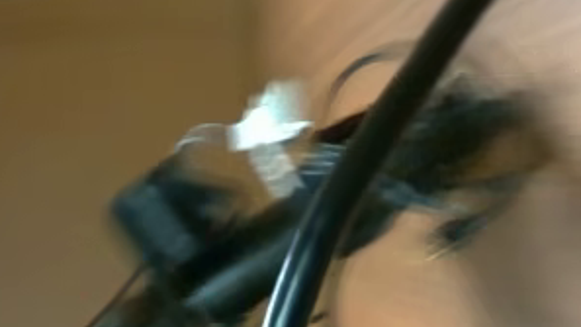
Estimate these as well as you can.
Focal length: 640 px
Operator: Tell me whether the point at (360, 55) is closer to the camera than the point at (476, 140).
Robot: No.
Operator: What's the distance to the point at (358, 36) from the camera position? A rough figure will do.
Robot: The depth is 60 cm.
Operator: Need depth of the point at (580, 100) from the camera. A rough figure will do.
Robot: Somewhere near 32 cm.
Operator: how far away is the point at (476, 140) from the point at (360, 55)
A rough figure will do.
Robot: Straight line: 23 cm.
Operator: How much distance separates the camera from the point at (427, 147)? A rough figure will do.
Robot: Its depth is about 40 cm.
Operator: Let me know the depth of the point at (225, 277). A rough figure will do.
Robot: It's about 42 cm away.
